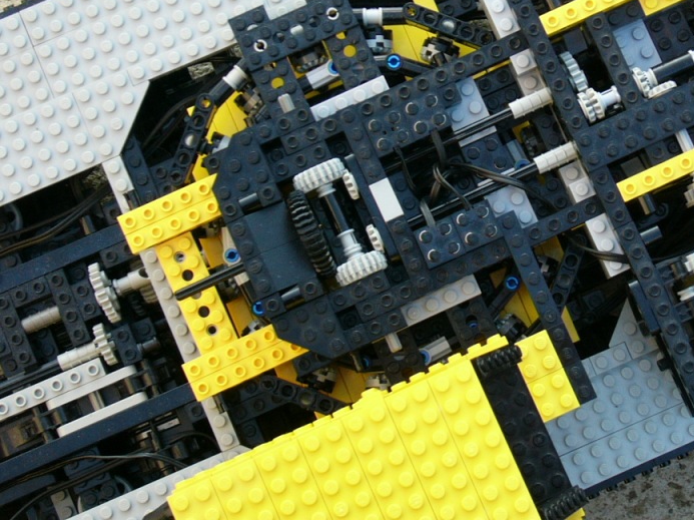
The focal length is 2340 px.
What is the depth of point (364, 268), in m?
0.909
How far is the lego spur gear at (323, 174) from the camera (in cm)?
91.8
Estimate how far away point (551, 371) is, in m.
0.897
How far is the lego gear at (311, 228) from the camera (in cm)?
91.5
